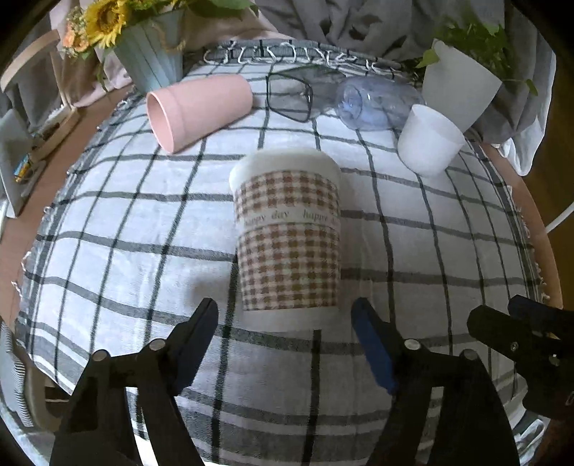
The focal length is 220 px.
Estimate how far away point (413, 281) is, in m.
0.15
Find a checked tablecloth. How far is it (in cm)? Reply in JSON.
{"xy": [107, 222], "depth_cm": 16.3}
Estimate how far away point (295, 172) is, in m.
0.11
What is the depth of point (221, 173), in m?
0.19
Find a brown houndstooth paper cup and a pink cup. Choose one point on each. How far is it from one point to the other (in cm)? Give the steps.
Brown houndstooth paper cup: at (287, 236), depth ≈ 10.0 cm
Pink cup: at (197, 108), depth ≈ 16.8 cm
Gap in the image plane ≈ 15.0 cm
Depth gap = 16.8 - 10.0 = 6.8 cm
Total distance = √(gap in the image plane² + depth gap²) = √(15.0² + 6.8²) = 16.5 cm
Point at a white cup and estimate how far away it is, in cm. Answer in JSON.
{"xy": [428, 143], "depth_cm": 16.4}
